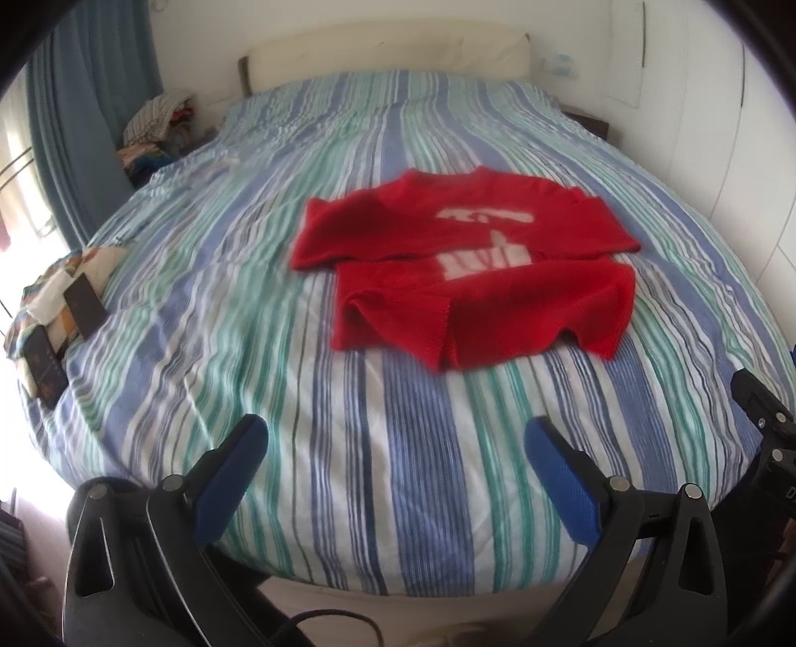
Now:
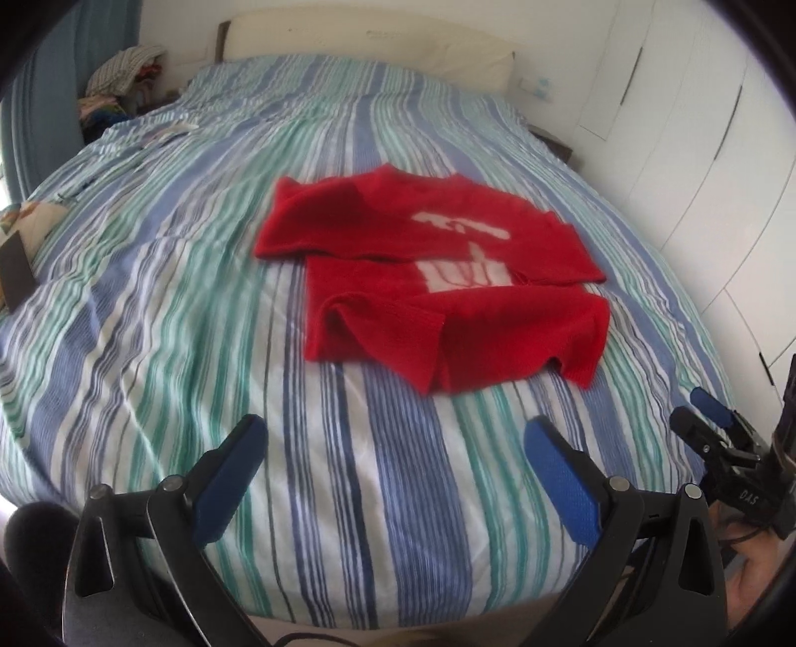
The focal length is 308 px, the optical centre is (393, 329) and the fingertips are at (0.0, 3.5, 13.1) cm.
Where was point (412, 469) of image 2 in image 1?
[419, 439]
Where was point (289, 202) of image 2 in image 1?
[316, 219]
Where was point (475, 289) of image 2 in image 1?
[488, 272]
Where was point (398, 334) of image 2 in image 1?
[405, 320]
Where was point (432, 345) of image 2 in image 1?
[438, 328]
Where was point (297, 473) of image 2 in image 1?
[319, 442]
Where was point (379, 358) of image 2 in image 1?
[394, 343]
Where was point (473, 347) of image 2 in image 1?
[485, 326]
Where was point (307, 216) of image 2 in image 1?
[334, 229]
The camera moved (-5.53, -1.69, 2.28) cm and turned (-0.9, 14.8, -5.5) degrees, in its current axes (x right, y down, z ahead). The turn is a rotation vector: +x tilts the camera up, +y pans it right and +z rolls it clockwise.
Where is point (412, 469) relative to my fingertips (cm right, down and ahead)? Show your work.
In image 1: (419, 439)
Lens distortion: small
Without the rotation = (419, 439) rotated by (0.9, -14.8, 5.5) degrees = (328, 433)
Shift in x = 328 - 412 = -84 px
Pixels from centre = 328 - 393 = -65 px
Depth = (focal length × move right - pixels from centre × move ahead) / shift = (308 × (-5.53) - (-65) × 2.28) / (-84) = (-1703.24 - (-148.2)) / (-84) = -1555.04 / (-84) = 18.5 cm
Right of the camera ≈ 1.2 cm
Down from the camera ≈ 9.1 cm
From the fingertips = (right, down, depth) - fingertips = (1.2, 9.1, 18.5) - (0.0, 3.5, 13.1) = (1.2, 5.6, 5.4) cm
Between the fingers? no
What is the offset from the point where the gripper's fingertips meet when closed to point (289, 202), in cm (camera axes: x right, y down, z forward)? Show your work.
In image 1: (316, 219)
Lens distortion: too large to triangulate
Depth by eye ≈ 27.4 cm
Right of the camera ≈ -10.3 cm
Down from the camera ≈ -12.6 cm
From the fingertips = (right, down, depth) - fingertips = (-10.3, -12.6, 27.4) - (0.0, 3.5, 13.1) = (-10.3, -16.1, 14.3) cm
Between the fingers? no
